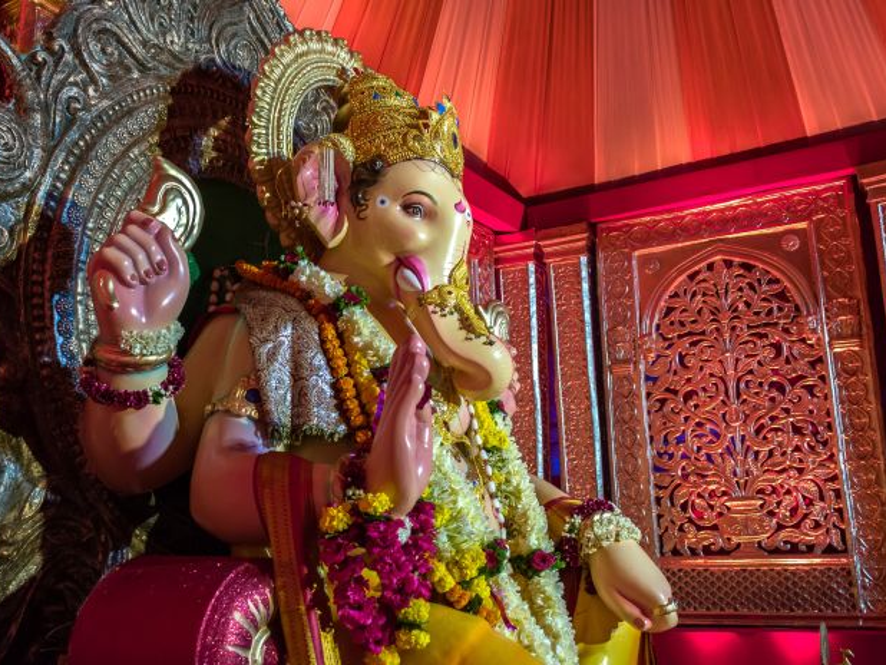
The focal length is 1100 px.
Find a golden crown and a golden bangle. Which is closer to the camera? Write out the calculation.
Golden crown: pixel (394, 125), depth: about 323.4 cm
Golden bangle: pixel (125, 360), depth: about 267.8 cm
Comparison: 267.8 < 323.4
Answer: golden bangle
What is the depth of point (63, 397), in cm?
296.6
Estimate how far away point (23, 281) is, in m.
2.977
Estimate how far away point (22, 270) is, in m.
2.975
